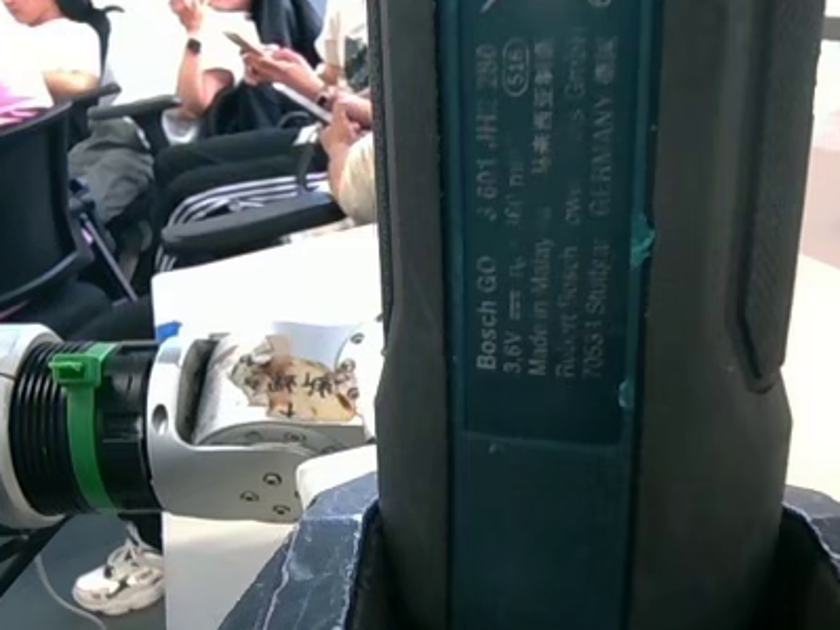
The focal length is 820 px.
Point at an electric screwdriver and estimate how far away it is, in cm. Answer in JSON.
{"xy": [596, 64], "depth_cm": 5.6}
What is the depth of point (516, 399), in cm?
6.2
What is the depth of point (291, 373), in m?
0.27
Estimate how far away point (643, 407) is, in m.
0.06
